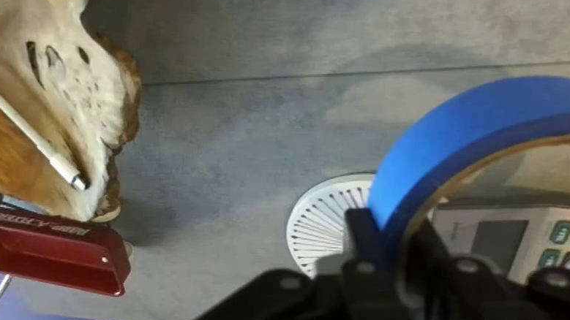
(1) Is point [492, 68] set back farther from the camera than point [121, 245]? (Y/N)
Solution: N
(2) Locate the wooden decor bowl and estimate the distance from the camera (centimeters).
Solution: [14, 6], 23.5 centimetres
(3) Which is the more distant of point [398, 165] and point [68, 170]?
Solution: point [68, 170]
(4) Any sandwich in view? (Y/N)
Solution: N
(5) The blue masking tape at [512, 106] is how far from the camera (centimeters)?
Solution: 13.3 centimetres
